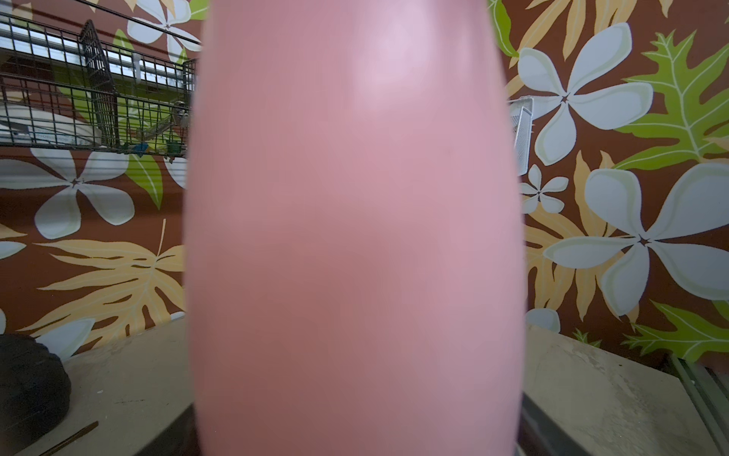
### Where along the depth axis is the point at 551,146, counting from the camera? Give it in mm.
514 mm.

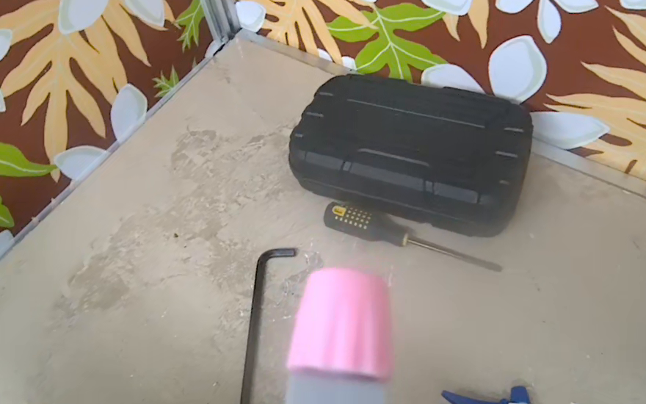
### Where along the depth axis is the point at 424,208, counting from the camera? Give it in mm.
511 mm.

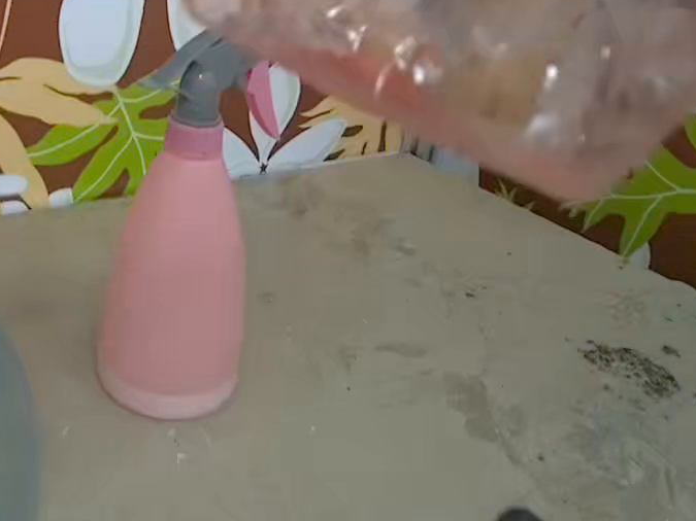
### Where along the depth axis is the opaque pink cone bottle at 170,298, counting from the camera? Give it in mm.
354 mm.

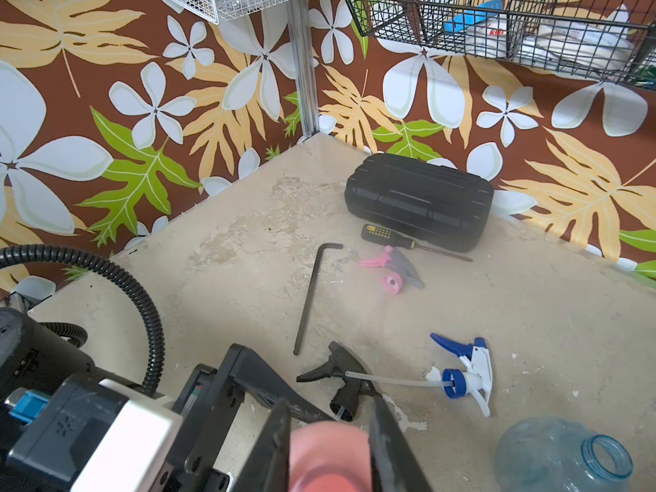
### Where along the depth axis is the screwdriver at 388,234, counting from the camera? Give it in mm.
534 mm.

